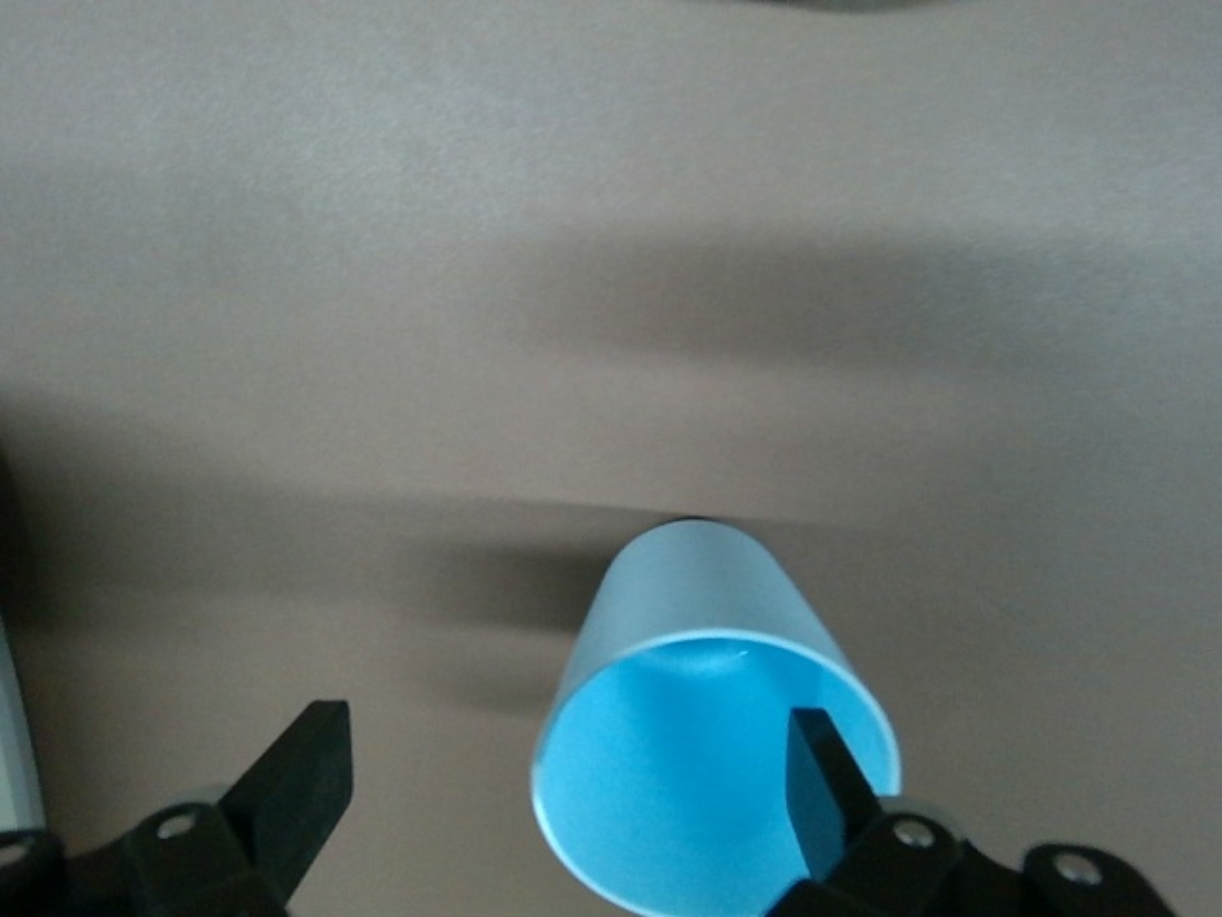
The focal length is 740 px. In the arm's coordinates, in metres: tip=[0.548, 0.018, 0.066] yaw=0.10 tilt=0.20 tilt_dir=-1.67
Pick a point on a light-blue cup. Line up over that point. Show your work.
Light-blue cup: pixel (659, 755)
Spot straight below the gripper: (573, 726)
Error right in the image ≈ 0.021 m
Error up in the image ≈ -0.030 m
Image right, in the arm's axes = (cos(yaw), sin(yaw)) = (cos(0.10), sin(0.10)) = (0.995, 0.100)
Image up, in the arm's axes = (-sin(yaw), cos(yaw)) = (-0.100, 0.995)
Move = error right * image right + error up * image up = 0.021 * (0.995, 0.100) + (-0.030) * (-0.100, 0.995) = (0.024, -0.028) m
New position = tip + move = (0.548, 0.018) + (0.024, -0.028) = (0.572, -0.010) m
Distance to move = sqrt(0.024^2 + (-0.028)^2) = 0.037 m
Lined up before moving (within 0.02 m)? 0.037 >= 0.02, so no
